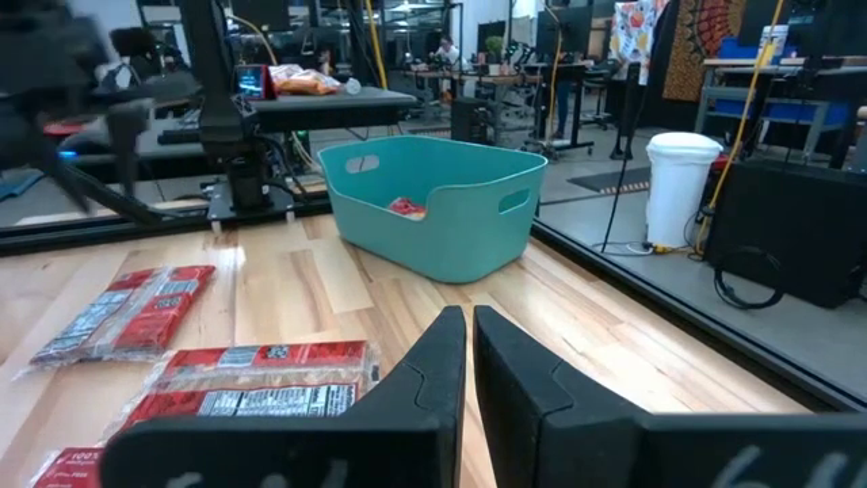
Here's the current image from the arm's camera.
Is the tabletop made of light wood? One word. Yes
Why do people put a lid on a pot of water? A lid traps heat and steam, so the water boils faster.
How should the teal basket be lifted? Grip it by the cut-out handles or the rim and keep it level so nothing falls out.
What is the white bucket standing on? The white bucket is standing on the grey floor, beyond the edge of the wooden table.
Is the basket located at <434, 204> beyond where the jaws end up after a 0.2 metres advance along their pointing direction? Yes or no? Yes.
